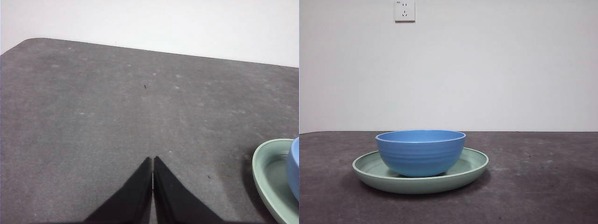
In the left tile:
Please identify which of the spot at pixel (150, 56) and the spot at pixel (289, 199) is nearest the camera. the spot at pixel (289, 199)
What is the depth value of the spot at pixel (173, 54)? approximately 70.8 cm
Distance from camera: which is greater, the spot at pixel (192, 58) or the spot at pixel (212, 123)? the spot at pixel (192, 58)
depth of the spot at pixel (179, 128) approximately 36.3 cm
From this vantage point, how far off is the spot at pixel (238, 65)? approximately 70.6 cm
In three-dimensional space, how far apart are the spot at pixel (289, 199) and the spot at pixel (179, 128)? approximately 17.9 cm
